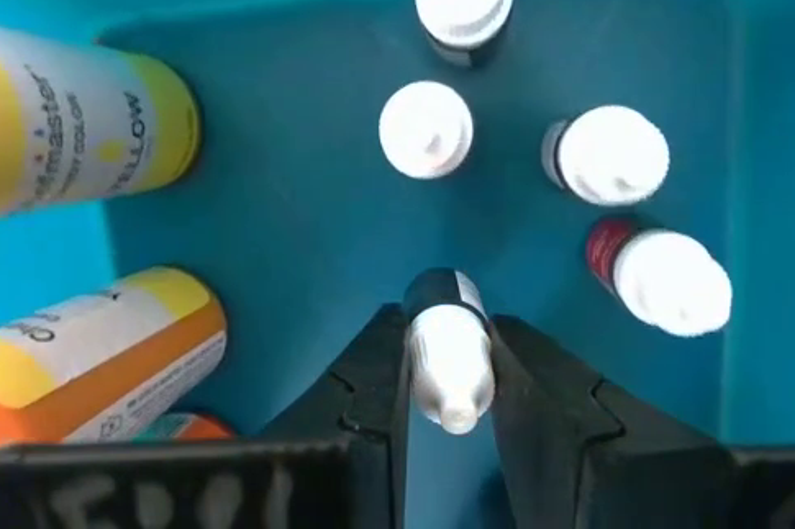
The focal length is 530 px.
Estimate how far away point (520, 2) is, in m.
0.126
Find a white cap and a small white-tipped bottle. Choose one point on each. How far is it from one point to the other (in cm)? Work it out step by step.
White cap: at (425, 117), depth: about 9.5 cm
Small white-tipped bottle: at (604, 153), depth: about 9.3 cm
Gap in the image plane: about 3.2 cm
Depth gap = 9.5 - 9.3 = 0.2 cm
Distance = sqrt(gap in the image plane^2 + depth gap^2) = sqrt(3.2^2 + 0.2^2) = 3.2 cm
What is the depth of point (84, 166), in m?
0.101
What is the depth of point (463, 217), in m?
0.138
